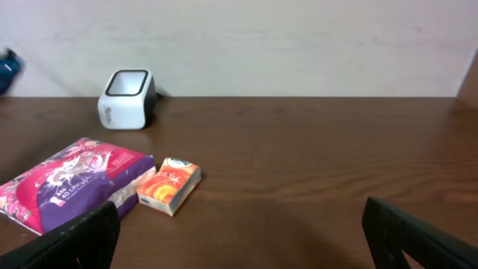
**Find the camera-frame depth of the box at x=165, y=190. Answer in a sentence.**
The depth is 0.294 metres.

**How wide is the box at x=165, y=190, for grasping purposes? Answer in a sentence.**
It measures about 0.047 metres.

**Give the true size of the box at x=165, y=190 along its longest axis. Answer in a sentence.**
It's about 0.070 metres long.

